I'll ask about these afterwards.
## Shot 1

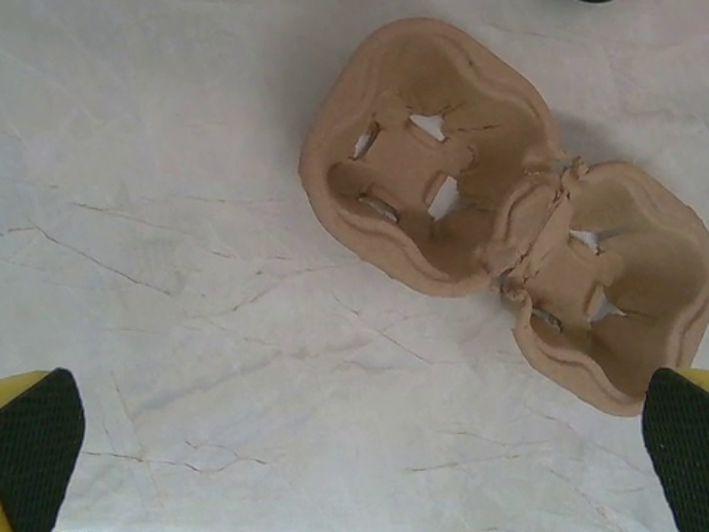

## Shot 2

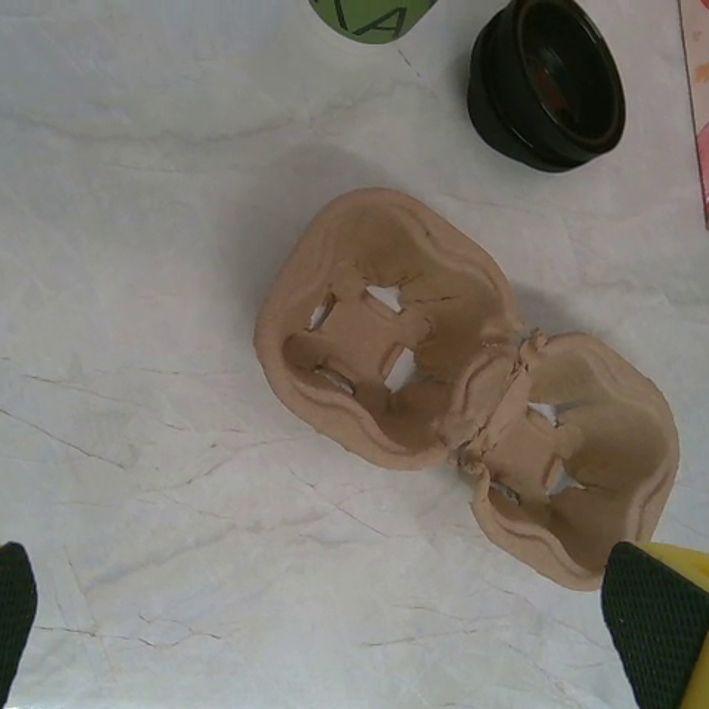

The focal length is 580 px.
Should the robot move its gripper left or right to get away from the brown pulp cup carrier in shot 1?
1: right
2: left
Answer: 2
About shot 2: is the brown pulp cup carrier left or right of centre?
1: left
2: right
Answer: 2
